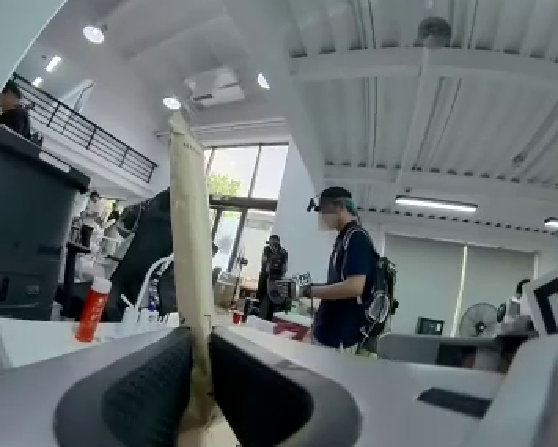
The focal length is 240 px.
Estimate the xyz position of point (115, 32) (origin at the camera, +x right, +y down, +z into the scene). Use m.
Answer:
(-3.170, -4.232, 3.389)

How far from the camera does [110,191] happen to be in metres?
5.021

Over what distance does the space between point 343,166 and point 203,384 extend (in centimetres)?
353.1

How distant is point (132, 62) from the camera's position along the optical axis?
4.297 meters

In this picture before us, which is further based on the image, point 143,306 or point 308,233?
point 308,233

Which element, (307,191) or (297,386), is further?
(307,191)

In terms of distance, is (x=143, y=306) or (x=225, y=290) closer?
(x=143, y=306)

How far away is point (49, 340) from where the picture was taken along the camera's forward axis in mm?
413

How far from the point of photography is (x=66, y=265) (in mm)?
806

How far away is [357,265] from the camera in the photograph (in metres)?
1.317

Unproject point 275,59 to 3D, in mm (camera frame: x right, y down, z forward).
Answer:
(44, -1176, 1546)

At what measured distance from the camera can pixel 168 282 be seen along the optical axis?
146.9 cm

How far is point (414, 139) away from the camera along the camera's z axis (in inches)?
98.17

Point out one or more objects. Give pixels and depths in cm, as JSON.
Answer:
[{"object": "tube", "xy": [189, 252], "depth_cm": 10.2}]

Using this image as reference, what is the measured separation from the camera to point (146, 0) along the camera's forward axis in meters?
2.878

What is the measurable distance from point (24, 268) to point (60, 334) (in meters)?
0.263

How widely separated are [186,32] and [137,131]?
10.261 ft

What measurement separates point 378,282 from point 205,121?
588.8 cm
